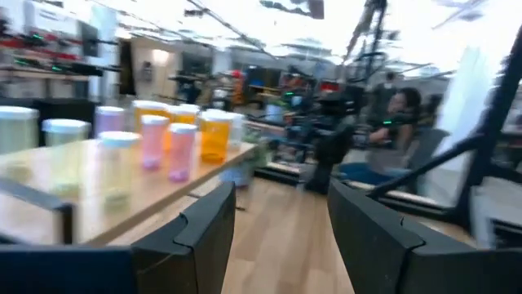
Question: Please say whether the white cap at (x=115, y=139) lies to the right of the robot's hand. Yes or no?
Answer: No

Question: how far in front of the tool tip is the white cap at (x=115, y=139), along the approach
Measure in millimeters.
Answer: 102 millimeters

